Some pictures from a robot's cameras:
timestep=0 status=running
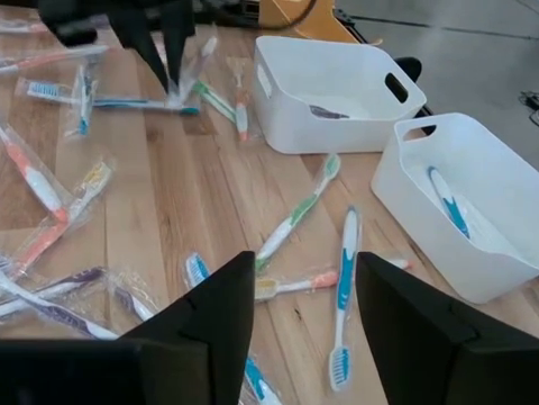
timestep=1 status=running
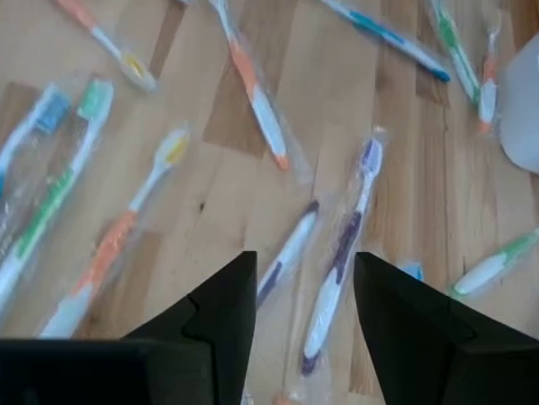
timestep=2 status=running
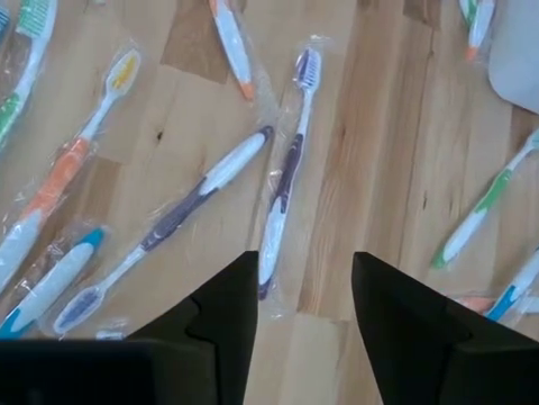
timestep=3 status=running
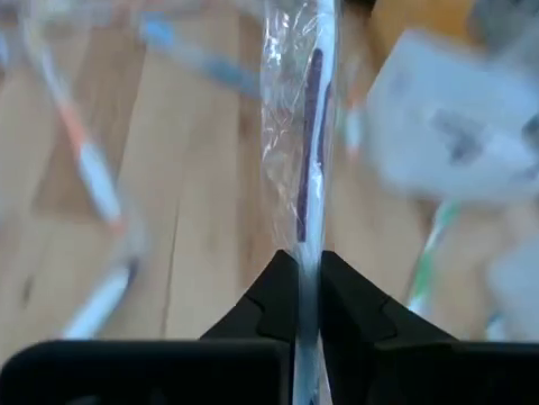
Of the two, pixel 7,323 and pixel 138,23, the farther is pixel 138,23.
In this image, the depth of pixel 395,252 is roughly 0.312 meters.
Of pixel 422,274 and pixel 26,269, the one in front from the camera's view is pixel 26,269.
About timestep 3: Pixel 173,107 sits 0.309 meters from the camera.
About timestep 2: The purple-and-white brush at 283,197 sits 0.260 meters from the camera.
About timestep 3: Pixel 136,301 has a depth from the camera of 0.217 meters.
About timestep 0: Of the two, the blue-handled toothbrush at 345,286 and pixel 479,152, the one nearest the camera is the blue-handled toothbrush at 345,286.
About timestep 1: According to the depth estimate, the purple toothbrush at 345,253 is 0.264 meters from the camera.
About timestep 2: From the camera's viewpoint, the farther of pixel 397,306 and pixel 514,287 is pixel 514,287.
